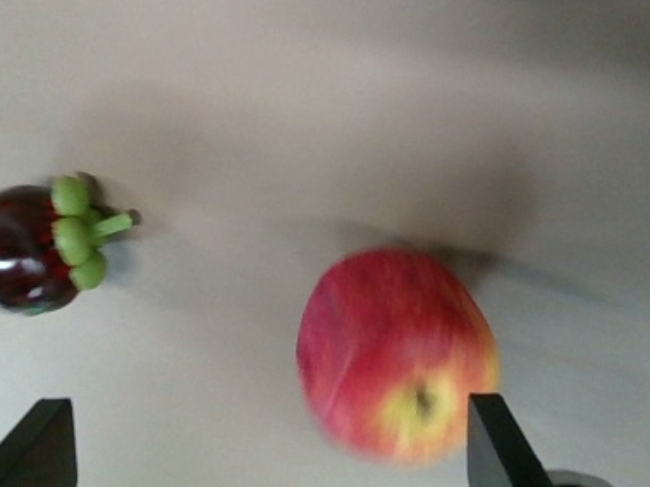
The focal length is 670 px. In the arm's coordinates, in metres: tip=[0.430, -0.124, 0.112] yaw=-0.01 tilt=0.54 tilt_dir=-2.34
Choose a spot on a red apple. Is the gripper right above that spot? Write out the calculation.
Red apple: at (398, 351)
Spot straight below the gripper: (401, 190)
Offset right in the picture ≈ 0.017 m
Offset up in the picture ≈ -0.024 m
Picture right, in the arm's axes = (cos(yaw), sin(yaw)) = (cos(-0.01), sin(-0.01)) = (1.000, -0.010)
Picture up, in the arm's axes = (-sin(yaw), cos(yaw)) = (0.010, 1.000)
Move = offset right × picture right + offset up × picture up = 0.017 × (1.000, -0.010) + (-0.024) × (0.010, 1.000) = (0.017, -0.024) m
Target = tip + move = (0.430, -0.124) + (0.017, -0.024) = (0.447, -0.148) m
Length of the move = √(0.017² + (-0.024)²) = 0.029 m
Lined up (within 0.02 m)? 0.029 ≥ 0.02, so no
